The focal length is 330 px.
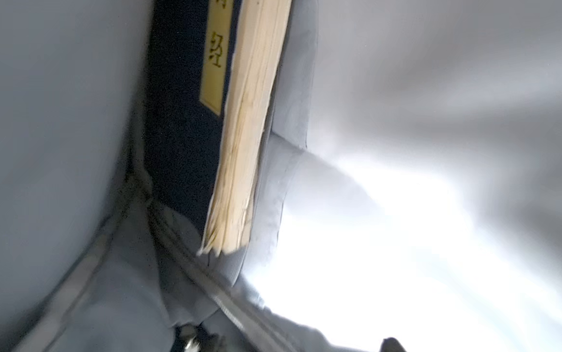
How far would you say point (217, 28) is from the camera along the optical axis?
0.564ft

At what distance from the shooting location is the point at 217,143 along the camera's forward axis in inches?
7.37

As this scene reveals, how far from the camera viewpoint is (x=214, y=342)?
0.091 meters

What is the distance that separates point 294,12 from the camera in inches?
6.89

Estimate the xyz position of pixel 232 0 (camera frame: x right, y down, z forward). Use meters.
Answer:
(-0.023, -0.081, 0.159)

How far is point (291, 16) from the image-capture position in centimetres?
17.7

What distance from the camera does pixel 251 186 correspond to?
0.646 feet

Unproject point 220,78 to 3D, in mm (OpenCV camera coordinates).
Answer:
(-32, -49, 177)

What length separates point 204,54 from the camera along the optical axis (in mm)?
186

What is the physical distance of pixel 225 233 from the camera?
7.95 inches

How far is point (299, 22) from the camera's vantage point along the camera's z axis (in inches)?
6.86
